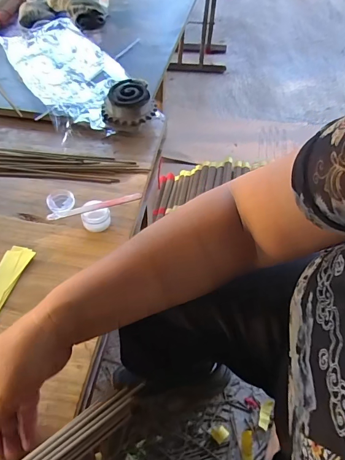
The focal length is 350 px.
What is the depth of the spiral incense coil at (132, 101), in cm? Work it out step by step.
Opposite edges: (101, 110), (156, 110)
Real size ≈ 8.8 cm
Size in pixels = 156 - 101 = 55 px
Distance from the camera = focal length × real size / size in pixels = 350 × 8.8 / 55 = 56.0 cm
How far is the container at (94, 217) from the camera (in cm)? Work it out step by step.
Opposite edges: (95, 200), (95, 232)
Real size ≈ 4.2 cm
Size in pixels = 232 - 200 = 32 px
Distance from the camera = focal length × real size / size in pixels = 350 × 4.2 / 32 = 45.9 cm
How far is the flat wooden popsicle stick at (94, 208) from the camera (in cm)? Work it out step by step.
Opposite edges: (46, 217), (141, 196)
Real size ≈ 12.4 cm
Size in pixels = √((141 - 46)² + (217 - 196)²) = 97 px
Distance from the camera = focal length × real size / size in pixels = 350 × 12.4 / 97 = 44.7 cm
